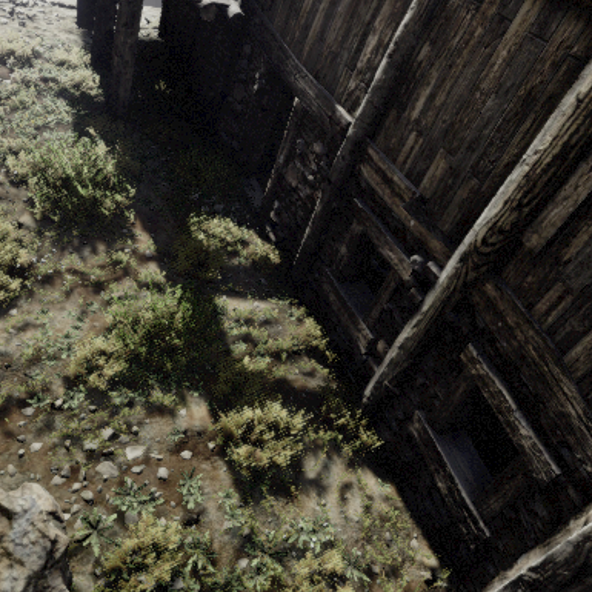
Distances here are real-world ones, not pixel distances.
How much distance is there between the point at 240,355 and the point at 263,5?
6.29m

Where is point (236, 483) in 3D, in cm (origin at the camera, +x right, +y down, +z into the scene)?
(-68, 209, 542)

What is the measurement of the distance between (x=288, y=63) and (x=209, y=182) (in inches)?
96.4

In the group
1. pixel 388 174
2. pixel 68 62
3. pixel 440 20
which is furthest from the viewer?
pixel 68 62

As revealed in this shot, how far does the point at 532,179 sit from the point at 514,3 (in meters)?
1.67

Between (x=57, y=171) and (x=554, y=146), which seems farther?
(x=57, y=171)

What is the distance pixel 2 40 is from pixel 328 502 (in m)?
11.2

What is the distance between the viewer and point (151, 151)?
9578mm

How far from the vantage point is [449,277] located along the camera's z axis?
5.20m

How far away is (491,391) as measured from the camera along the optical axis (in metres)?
4.82

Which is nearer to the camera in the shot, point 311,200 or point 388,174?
point 388,174

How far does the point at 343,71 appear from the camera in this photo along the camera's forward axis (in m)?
6.81

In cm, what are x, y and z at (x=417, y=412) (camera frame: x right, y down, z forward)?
(137, 133, 568)

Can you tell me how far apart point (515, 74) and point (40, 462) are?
594 cm

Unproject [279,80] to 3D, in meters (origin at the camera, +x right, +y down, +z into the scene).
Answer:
(-0.32, -3.79, 8.69)

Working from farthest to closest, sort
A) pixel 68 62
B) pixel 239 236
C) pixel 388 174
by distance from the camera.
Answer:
pixel 68 62 > pixel 239 236 > pixel 388 174

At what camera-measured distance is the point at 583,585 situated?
4.20 meters

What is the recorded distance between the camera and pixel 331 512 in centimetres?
554

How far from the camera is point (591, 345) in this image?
4103 mm

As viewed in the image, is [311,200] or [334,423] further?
[311,200]

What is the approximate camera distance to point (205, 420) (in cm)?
584

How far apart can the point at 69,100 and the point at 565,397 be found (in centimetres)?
1003

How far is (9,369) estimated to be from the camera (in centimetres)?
549
